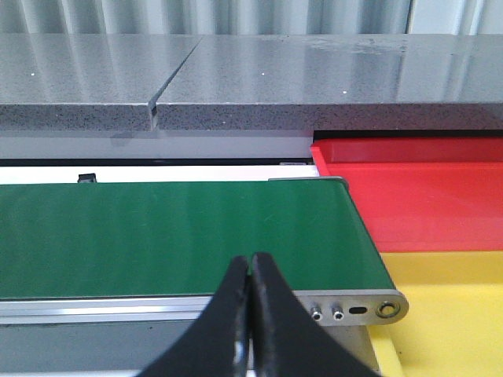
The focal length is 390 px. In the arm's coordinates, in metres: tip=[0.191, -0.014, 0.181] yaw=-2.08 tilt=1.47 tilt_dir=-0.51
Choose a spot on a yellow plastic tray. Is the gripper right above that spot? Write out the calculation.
Yellow plastic tray: at (449, 334)
Going straight down, the gripper lands: below the image
Gap right in the image ≈ 0.151 m
Gap up in the image ≈ 0.130 m
Image right, in the arm's axes = (cos(yaw), sin(yaw)) = (cos(-2.08), sin(-2.08)) = (-0.487, -0.873)
Image up, in the arm's axes = (-sin(yaw), cos(yaw)) = (0.873, -0.487)
Move = gap right × image right + gap up × image up = 0.151 × (-0.487, -0.873) + 0.130 × (0.873, -0.487) = (0.040, -0.195) m
New position = tip + move = (0.191, -0.014) + (0.040, -0.195) = (0.231, -0.209) m
Length of the move = √(0.040² + (-0.195)²) = 0.199 m
Lined up (within 0.02 m)? 0.199 ≥ 0.02, so no
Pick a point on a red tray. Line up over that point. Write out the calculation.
Red tray: at (427, 194)
Going straight down, the gripper lands: below the image
Gap right in the image ≈ 0.217 m
Gap up in the image ≈ 0.340 m
Image right, in the arm's axes = (cos(yaw), sin(yaw)) = (cos(-2.08), sin(-2.08)) = (-0.487, -0.873)
Image up, in the arm's axes = (-sin(yaw), cos(yaw)) = (0.873, -0.487)
Move = gap right × image right + gap up × image up = 0.217 × (-0.487, -0.873) + 0.340 × (0.873, -0.487) = (0.191, -0.355) m
New position = tip + move = (0.191, -0.014) + (0.191, -0.355) = (0.382, -0.369) m
Length of the move = √(0.191² + (-0.355)²) = 0.403 m
Lined up already (within 0.02 m)? 0.403 ≥ 0.02, so no
